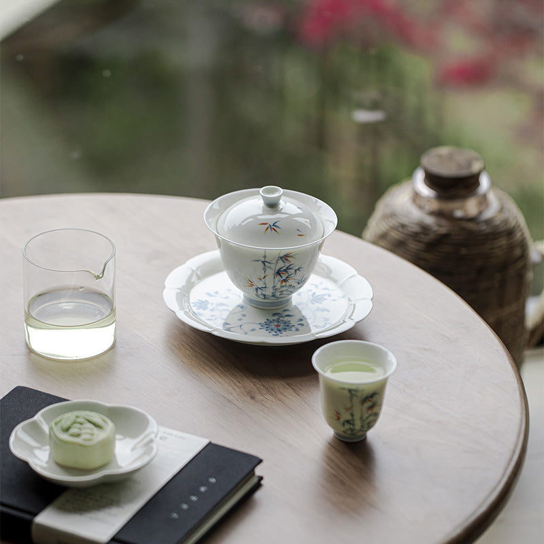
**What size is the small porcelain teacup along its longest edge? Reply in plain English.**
A ruler laid along the small porcelain teacup would read about 70 mm.

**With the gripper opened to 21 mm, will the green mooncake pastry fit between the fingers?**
No

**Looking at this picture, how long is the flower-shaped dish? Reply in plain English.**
In the real world, the longest dimension of the flower-shaped dish is about 96 mm.

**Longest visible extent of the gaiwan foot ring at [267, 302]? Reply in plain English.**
Along its longest axis, the gaiwan foot ring at [267, 302] measures 36 mm.

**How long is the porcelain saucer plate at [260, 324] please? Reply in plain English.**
Along its longest axis, the porcelain saucer plate at [260, 324] measures 168 mm.

